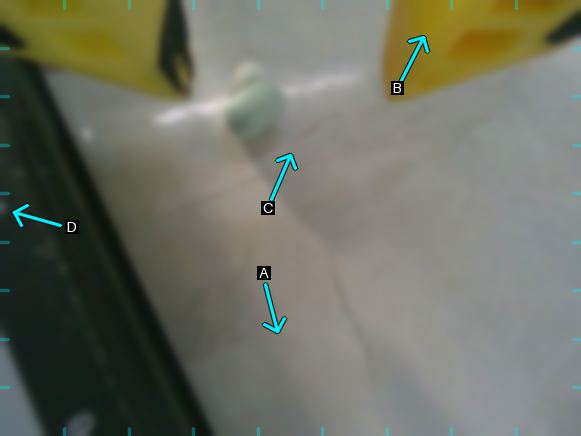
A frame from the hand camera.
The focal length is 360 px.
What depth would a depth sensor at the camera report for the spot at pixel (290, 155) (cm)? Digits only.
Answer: 12.4
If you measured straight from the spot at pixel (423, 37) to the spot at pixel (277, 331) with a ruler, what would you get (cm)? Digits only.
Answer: 8.5
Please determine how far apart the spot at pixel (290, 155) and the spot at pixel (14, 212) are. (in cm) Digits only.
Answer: 8.1
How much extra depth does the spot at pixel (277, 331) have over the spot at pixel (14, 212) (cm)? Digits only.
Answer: 4.6
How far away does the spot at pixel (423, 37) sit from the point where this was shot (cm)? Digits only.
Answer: 6.7
